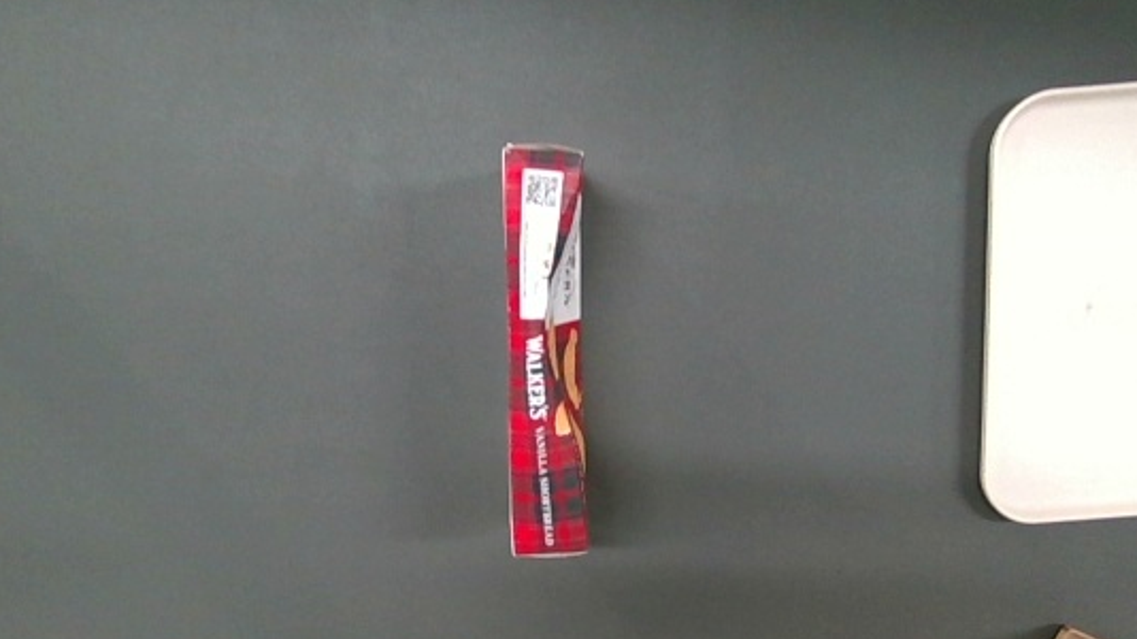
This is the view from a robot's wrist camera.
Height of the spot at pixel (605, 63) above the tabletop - 0.000 metres
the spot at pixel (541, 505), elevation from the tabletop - 0.104 metres
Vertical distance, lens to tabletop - 0.523 metres
